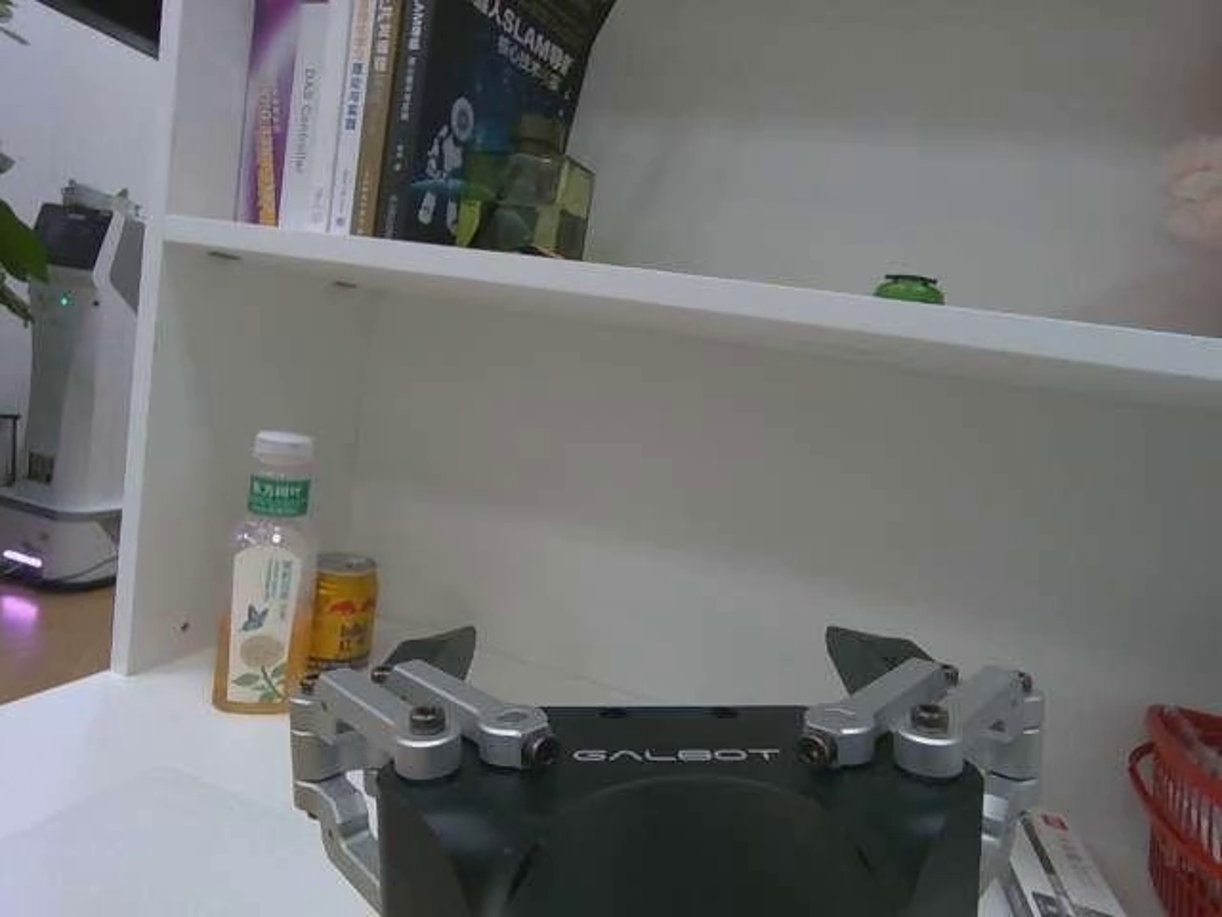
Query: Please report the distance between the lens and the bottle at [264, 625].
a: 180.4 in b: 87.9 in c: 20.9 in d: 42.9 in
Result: c
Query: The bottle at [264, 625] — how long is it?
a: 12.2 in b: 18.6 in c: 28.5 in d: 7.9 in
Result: d
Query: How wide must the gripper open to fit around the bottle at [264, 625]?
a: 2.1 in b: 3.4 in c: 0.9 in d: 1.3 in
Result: a
